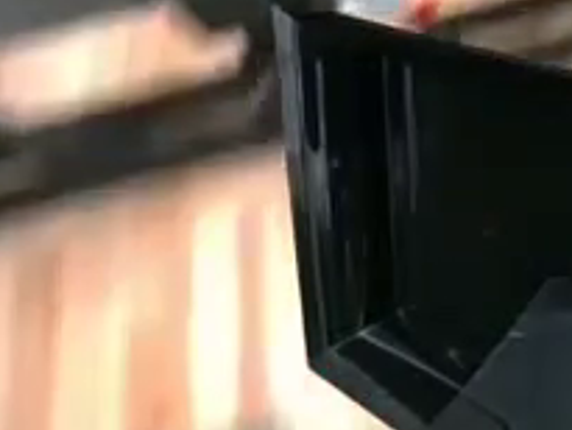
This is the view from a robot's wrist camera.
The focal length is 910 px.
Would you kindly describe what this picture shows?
A shiny black object with straight raised edges fills the right side, in front of a blurry background of pale, pinkish-brown stripes and a dark band.
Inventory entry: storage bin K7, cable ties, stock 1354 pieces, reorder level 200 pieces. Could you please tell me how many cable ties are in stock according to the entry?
The entry lists 1354 pieces in stock.
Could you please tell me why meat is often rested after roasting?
Resting lets the meat hold on to more of its juices when it is cut.
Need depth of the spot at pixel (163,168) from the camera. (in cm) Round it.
Approximately 65 cm.
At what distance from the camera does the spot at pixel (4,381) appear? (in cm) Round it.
Approximately 60 cm.
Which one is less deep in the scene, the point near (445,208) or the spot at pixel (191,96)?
The point near (445,208).
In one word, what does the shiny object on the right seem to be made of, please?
Plastic
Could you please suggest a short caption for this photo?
Glossy black object, blurred background
